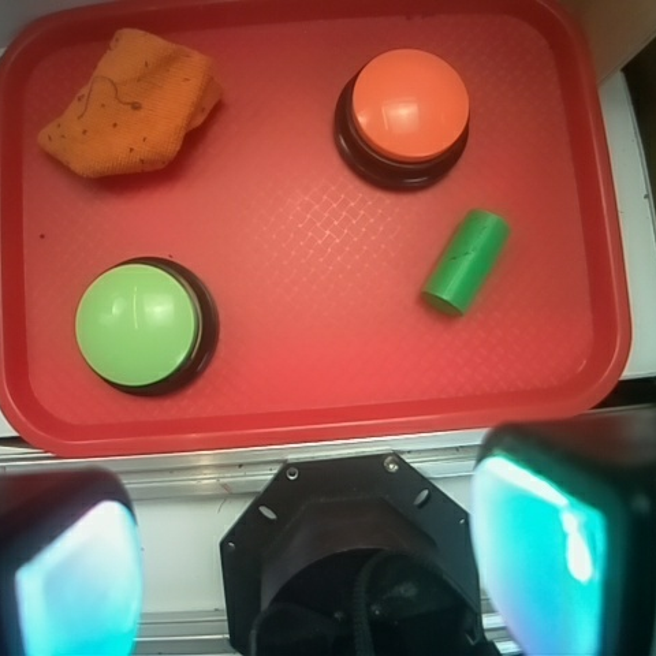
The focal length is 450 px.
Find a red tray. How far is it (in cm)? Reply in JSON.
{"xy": [308, 397], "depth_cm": 29.2}
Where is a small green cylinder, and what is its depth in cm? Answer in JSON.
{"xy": [466, 261], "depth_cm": 27.4}
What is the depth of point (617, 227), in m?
0.28
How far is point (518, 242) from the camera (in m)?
0.30
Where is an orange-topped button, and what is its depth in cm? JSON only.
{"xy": [409, 112], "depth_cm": 26.7}
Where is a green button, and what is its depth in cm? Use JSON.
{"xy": [140, 327], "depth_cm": 25.8}
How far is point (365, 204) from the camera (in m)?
0.30
